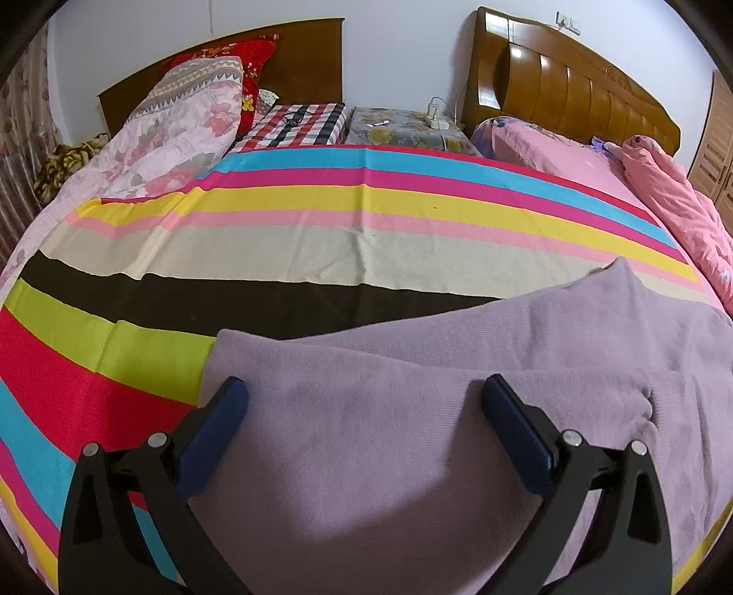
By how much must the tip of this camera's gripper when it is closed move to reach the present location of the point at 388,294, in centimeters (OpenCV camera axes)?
(1.4, -3.9, 3.9)

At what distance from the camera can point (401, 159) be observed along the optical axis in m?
0.304

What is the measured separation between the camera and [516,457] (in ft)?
0.245

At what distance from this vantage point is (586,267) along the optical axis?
20.2 cm

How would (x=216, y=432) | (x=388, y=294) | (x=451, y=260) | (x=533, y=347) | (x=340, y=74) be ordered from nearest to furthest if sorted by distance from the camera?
(x=216, y=432), (x=533, y=347), (x=388, y=294), (x=451, y=260), (x=340, y=74)

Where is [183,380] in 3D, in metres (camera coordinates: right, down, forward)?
(-0.099, 0.043, 0.128)

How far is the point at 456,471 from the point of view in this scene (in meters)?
0.093

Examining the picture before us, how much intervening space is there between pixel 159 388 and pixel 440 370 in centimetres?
15.0

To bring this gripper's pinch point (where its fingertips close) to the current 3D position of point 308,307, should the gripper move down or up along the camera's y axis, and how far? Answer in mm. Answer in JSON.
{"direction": "up", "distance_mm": 31}

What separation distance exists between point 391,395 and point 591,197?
44.0 cm

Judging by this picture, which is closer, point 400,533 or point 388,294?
point 400,533

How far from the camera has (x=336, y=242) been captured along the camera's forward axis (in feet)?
0.658

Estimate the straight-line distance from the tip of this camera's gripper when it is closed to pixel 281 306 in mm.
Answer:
63

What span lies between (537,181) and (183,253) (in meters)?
0.419

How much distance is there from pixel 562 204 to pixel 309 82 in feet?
4.198

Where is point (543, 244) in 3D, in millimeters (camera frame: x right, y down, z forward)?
(162, -52, 217)

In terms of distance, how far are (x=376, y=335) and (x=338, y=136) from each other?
971 millimetres

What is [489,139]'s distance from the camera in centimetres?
93.1

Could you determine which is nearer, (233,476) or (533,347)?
(233,476)

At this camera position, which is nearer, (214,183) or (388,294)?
(388,294)

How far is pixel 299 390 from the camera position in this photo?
0.113 m

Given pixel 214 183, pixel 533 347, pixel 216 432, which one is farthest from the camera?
pixel 214 183

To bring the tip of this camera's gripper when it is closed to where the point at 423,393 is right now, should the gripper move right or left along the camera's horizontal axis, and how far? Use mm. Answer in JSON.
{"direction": "right", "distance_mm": 25}

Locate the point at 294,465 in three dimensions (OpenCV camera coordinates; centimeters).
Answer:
(-2.7, 6.3, 9.3)

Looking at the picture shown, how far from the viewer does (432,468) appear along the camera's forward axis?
0.095m

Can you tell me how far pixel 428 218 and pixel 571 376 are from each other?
0.538ft

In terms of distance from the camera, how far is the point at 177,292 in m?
0.162
